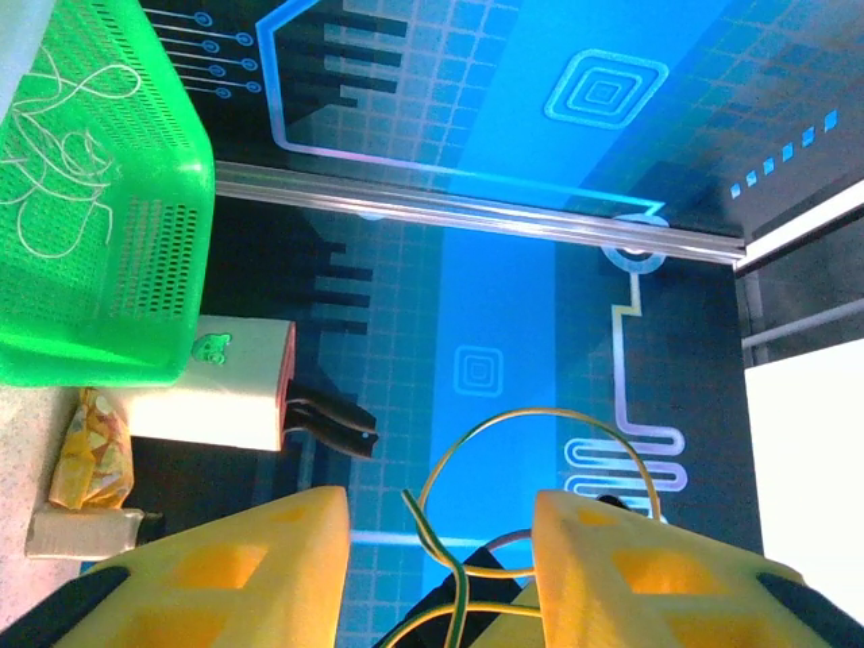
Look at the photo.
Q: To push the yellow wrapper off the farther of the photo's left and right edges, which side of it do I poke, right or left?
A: Left
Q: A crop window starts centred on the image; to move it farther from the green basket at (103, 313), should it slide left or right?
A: Right
